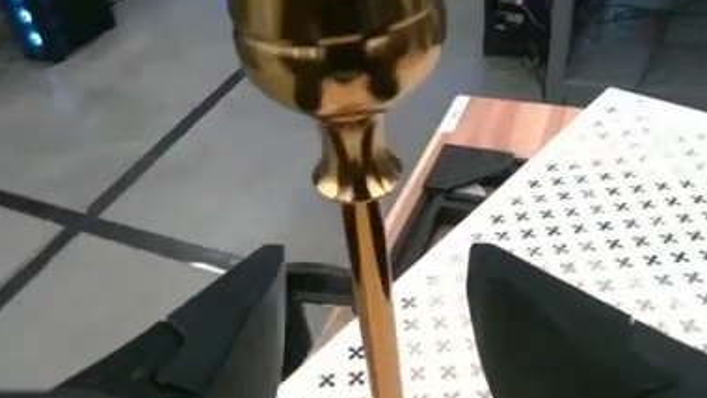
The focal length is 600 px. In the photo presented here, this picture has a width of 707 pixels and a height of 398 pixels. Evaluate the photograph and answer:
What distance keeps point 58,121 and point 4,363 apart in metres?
1.284

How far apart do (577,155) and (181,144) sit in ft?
6.834

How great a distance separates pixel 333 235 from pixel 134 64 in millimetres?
1664

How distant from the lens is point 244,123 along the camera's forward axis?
7.525 ft

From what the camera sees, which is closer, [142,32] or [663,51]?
[663,51]

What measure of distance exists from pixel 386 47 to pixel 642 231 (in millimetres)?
234

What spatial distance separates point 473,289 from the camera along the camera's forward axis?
4.14 inches

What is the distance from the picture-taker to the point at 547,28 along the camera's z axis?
7.152 ft

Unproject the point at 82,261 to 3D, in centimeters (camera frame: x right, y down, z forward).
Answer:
(-82.9, 19.0, 180.6)

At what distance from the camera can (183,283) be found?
1.682m

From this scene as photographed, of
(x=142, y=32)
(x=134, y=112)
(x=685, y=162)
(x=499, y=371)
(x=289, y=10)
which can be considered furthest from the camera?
(x=142, y=32)

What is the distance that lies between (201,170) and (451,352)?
1955 millimetres

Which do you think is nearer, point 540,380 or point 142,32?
point 540,380

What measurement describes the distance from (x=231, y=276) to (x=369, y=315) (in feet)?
0.093

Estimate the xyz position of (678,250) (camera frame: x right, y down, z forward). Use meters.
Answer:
(0.137, 0.021, 0.261)

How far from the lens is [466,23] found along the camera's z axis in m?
2.701

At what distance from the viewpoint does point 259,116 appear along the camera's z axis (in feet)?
7.639

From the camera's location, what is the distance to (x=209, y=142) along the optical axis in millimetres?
2231

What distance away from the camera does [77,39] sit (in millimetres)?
3009

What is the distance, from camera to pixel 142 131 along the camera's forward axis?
2.355 m

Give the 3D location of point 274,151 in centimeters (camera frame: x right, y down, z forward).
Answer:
(-28.4, -17.0, 212.3)

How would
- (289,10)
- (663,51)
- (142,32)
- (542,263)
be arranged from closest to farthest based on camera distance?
(289,10) → (542,263) → (663,51) → (142,32)
